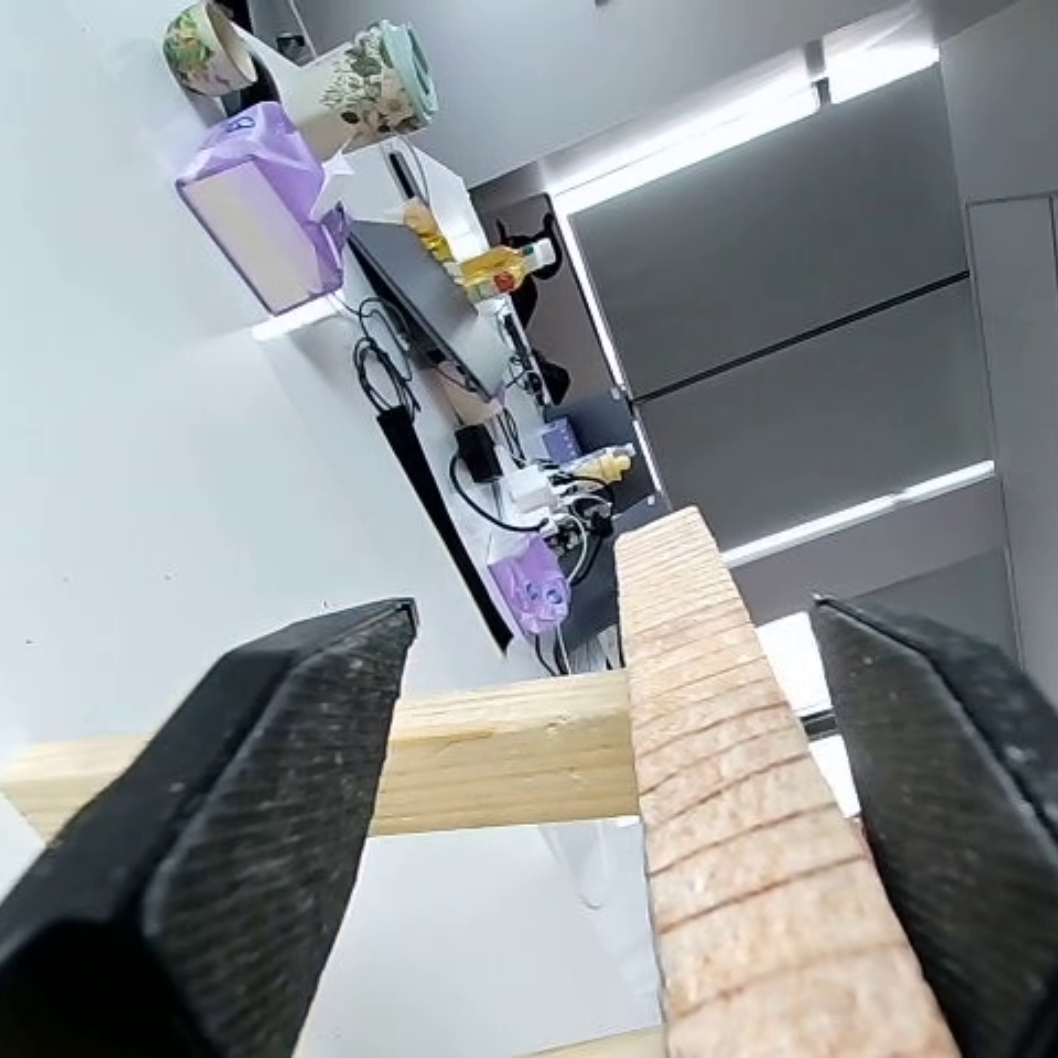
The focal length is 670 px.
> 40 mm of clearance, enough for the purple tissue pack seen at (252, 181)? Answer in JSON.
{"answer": false}
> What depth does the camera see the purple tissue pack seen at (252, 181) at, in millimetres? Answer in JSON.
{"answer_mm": 435}
